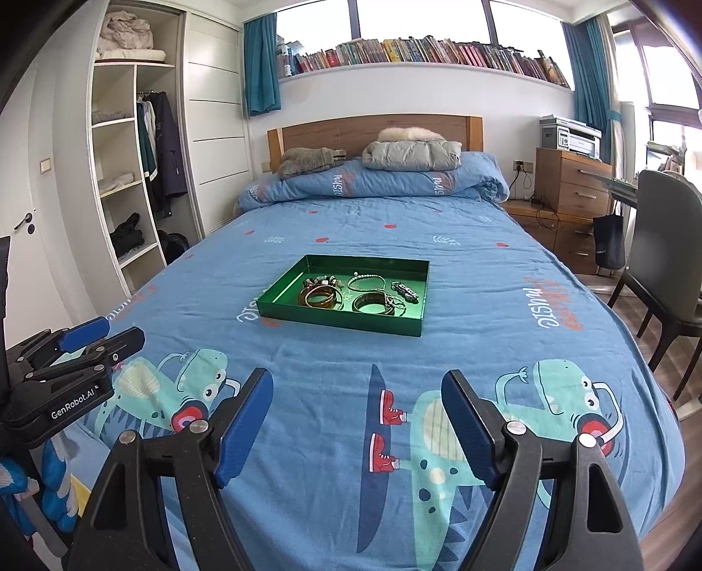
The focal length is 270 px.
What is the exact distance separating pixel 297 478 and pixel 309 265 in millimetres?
505

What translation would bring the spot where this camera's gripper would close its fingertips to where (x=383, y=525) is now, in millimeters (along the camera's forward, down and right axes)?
(63, 179, 24)

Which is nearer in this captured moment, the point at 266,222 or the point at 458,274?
the point at 458,274

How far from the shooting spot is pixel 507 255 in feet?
2.218

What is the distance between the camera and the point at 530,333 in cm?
38.7

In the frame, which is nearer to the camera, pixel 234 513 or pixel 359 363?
pixel 234 513

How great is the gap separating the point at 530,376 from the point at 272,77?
2.293 metres

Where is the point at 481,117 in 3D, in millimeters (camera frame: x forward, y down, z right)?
(1408, -1252, 850)

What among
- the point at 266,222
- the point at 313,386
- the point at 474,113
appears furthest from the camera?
the point at 474,113

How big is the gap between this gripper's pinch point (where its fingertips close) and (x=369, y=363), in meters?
0.252

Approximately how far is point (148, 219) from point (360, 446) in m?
1.572

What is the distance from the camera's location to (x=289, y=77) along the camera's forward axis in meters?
1.501

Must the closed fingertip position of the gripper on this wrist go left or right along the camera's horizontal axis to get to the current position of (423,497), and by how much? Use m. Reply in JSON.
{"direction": "right", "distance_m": 0.065}

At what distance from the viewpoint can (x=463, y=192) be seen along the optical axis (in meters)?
1.326

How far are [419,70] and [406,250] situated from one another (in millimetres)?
1644

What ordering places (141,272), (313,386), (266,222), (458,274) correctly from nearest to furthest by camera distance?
(313,386)
(458,274)
(266,222)
(141,272)

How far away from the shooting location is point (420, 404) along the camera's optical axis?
12.24 inches

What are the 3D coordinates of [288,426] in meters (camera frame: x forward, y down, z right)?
(0.301, 0.156, -0.086)

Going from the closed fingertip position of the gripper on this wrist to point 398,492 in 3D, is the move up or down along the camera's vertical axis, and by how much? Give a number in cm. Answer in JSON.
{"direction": "down", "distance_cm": 15.7}

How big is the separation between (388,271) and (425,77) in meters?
1.743

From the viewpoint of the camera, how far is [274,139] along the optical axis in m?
1.742

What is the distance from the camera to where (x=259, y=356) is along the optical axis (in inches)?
16.04

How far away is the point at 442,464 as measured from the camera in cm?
23.9

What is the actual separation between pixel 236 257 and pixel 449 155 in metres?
1.170

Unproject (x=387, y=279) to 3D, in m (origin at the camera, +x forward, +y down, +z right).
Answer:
(0.581, -0.044, 0.064)

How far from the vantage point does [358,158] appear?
1544 millimetres
